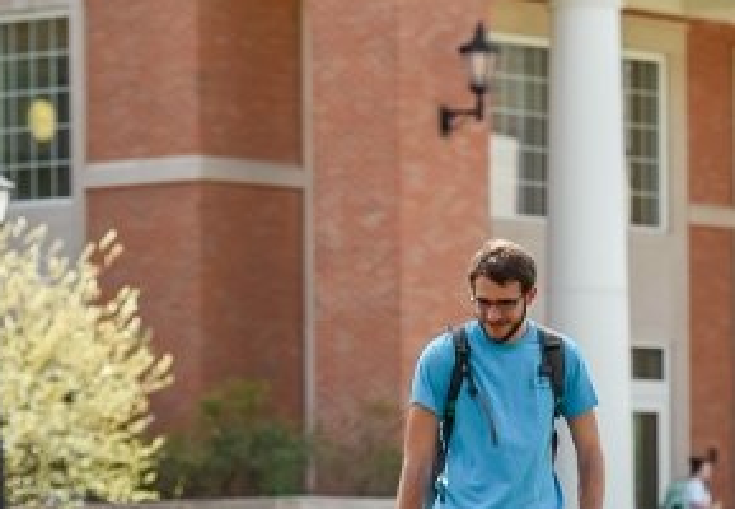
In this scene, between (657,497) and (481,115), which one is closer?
(481,115)

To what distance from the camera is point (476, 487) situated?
13401mm

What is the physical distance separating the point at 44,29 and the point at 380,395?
19.5 ft

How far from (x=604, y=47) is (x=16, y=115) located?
20.6 feet

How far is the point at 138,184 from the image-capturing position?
132 ft

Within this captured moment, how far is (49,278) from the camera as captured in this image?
38485mm

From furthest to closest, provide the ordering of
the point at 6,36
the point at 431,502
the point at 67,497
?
1. the point at 6,36
2. the point at 67,497
3. the point at 431,502

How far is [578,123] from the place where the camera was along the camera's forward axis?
40.8 meters

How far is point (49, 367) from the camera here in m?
35.3

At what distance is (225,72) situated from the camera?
132ft

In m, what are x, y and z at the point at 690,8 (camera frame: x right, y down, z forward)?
(3.87, -2.94, 46.38)

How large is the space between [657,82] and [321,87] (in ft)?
28.7

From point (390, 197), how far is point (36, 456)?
528cm

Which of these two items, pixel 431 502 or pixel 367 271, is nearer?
pixel 431 502

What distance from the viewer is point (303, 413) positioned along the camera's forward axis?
4094cm

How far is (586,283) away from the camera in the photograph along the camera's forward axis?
133 feet

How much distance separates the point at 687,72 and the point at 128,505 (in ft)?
40.0

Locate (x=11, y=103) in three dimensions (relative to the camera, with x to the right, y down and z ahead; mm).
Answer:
(-3780, -1605, 41410)

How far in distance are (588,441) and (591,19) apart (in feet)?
90.6

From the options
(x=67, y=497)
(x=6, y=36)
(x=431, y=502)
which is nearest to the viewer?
(x=431, y=502)

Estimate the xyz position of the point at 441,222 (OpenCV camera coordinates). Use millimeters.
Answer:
(738, -319, 38808)

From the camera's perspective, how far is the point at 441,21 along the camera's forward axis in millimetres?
39145

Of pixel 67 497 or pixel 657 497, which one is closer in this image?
pixel 67 497
